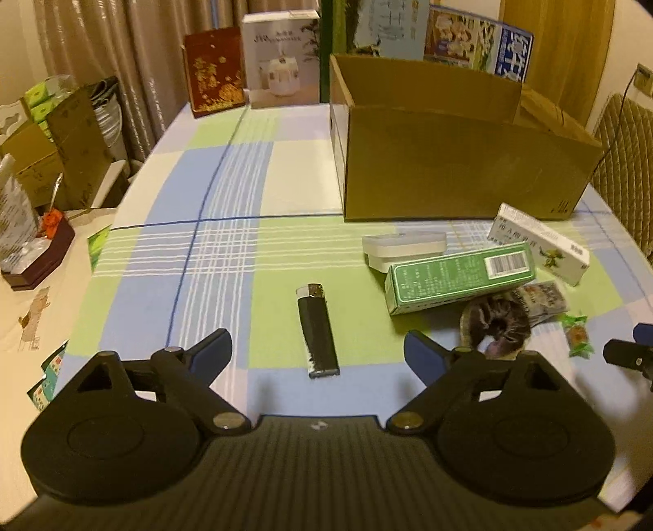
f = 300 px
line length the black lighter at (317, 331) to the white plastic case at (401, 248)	8.9 centimetres
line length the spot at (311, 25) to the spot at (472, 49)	34.0 centimetres
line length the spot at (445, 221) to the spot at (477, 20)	48.3 centimetres
